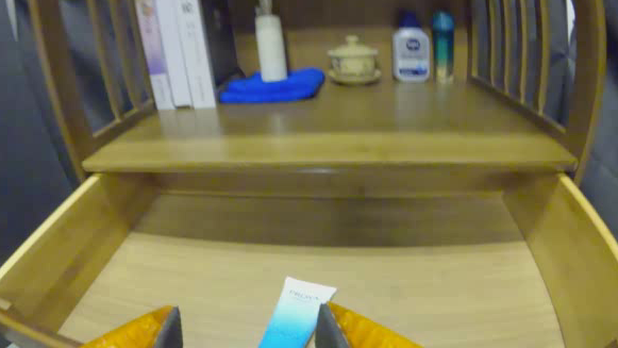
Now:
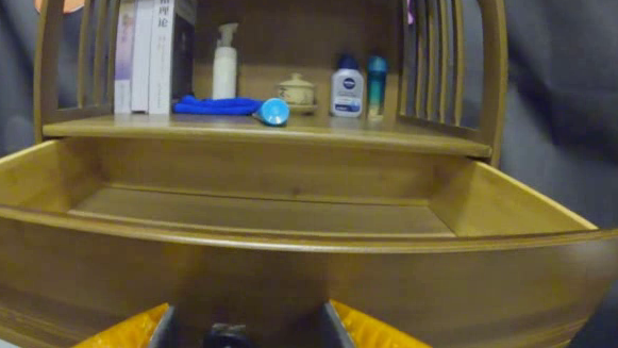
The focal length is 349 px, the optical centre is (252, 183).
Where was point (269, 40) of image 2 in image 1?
[315, 1]
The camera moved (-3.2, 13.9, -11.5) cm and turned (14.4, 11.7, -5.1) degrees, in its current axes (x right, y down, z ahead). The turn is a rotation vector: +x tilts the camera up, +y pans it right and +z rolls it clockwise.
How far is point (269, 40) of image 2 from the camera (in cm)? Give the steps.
Match in image 1: (315, 1)
Lens distortion: too large to triangulate
Depth ≈ 70.0 cm
